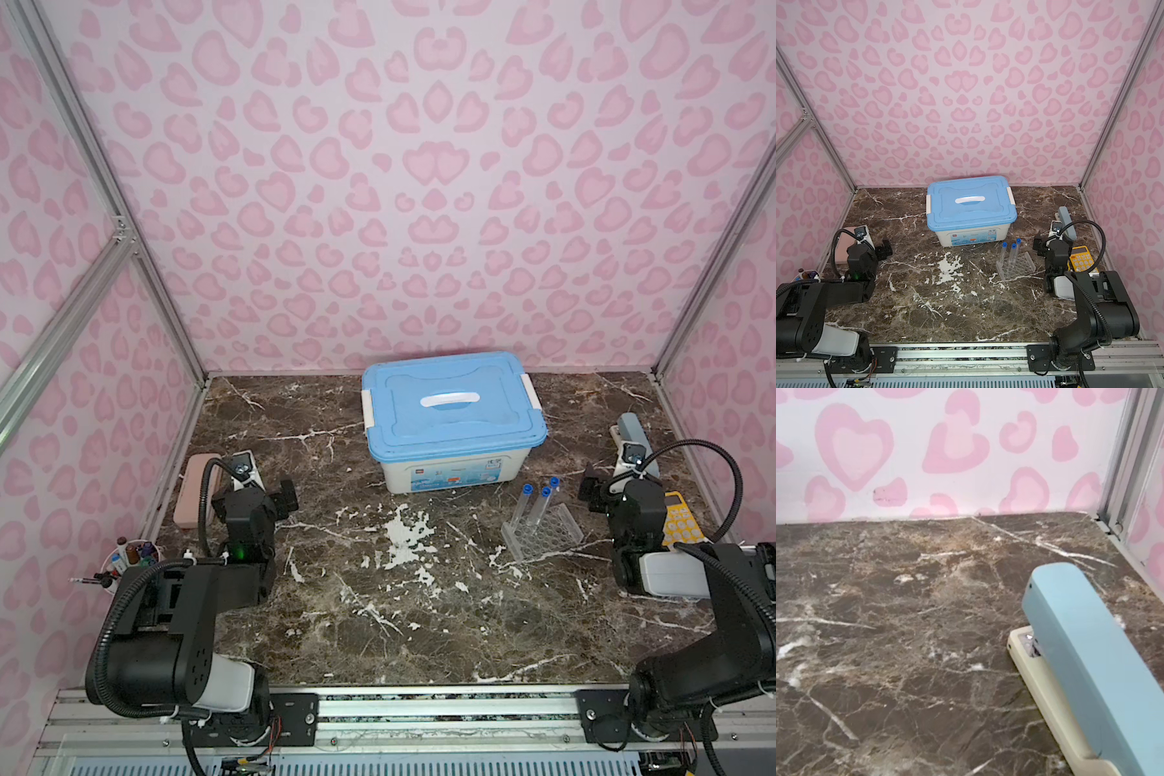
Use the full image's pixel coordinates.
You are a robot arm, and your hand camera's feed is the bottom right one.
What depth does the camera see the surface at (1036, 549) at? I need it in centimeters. 39 cm
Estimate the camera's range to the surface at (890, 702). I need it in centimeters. 24 cm
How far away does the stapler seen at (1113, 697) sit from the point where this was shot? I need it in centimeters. 18 cm
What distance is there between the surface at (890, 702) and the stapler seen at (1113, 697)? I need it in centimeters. 13 cm
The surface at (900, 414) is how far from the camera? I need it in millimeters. 410 mm
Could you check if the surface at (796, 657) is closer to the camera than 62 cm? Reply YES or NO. YES
